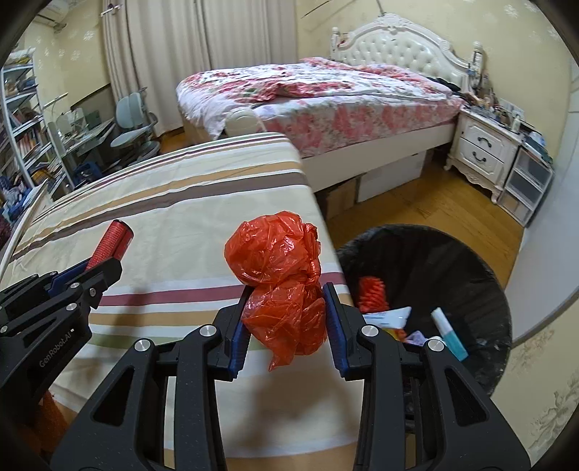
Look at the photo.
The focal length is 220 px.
The point at (139,156) is how far from the camera?
[a] 392 cm [b] 46 cm [c] 191 cm [d] 94 cm
[c]

Estimate the camera's range to the point at (415,352).
[a] 27 cm [b] 13 cm [c] 54 cm [d] 6 cm
[d]

Relative to the camera, is the point at (346,224) nearer than the point at (241,376)?
[a] No [b] Yes
[a]

Find the distance between the point at (258,165) and the camera.
[a] 30 cm [b] 15 cm
[a]

